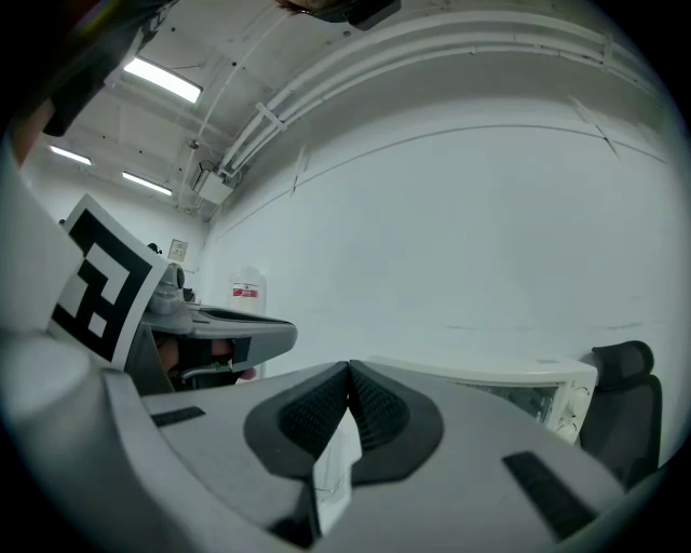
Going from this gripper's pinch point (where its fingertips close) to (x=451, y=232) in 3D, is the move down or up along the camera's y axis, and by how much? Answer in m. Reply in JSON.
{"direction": "up", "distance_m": 0.255}

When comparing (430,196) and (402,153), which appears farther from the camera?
(402,153)

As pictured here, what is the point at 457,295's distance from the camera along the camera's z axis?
0.555m

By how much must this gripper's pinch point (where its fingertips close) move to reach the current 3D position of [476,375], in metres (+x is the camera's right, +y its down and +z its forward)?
(0.201, 0.090, 0.081)

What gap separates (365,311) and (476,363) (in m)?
0.508

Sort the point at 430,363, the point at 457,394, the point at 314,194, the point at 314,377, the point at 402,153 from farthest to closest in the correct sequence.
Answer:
1. the point at 314,194
2. the point at 402,153
3. the point at 430,363
4. the point at 314,377
5. the point at 457,394

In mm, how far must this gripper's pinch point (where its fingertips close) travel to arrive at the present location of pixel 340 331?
731

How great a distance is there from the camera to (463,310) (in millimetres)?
531

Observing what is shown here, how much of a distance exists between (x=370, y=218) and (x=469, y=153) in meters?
0.642

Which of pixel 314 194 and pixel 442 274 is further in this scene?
pixel 314 194

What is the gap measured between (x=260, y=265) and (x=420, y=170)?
1.438m

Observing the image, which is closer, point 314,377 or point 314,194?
point 314,377

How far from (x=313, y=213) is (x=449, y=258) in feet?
3.072

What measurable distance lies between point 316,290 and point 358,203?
572 millimetres

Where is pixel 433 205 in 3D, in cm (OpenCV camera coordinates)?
(39.4, -34.8, 66.8)

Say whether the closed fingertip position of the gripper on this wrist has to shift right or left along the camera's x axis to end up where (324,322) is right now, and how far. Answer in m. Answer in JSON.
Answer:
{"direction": "left", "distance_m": 0.126}

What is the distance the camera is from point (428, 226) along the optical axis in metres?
0.667

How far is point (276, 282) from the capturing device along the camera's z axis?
119.2 centimetres

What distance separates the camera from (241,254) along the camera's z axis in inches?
67.97

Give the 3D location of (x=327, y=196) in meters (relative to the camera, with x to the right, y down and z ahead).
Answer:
(-0.149, -0.603, 1.078)

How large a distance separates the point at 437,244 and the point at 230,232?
2.751 metres

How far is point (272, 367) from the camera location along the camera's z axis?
106.0 cm

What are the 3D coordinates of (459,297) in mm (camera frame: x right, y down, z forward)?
(421, 65, 549)

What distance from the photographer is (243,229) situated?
1858mm

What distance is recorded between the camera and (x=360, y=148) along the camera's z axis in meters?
1.018

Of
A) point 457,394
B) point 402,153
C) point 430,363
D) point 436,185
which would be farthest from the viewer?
point 402,153

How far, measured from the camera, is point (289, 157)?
1.630 metres
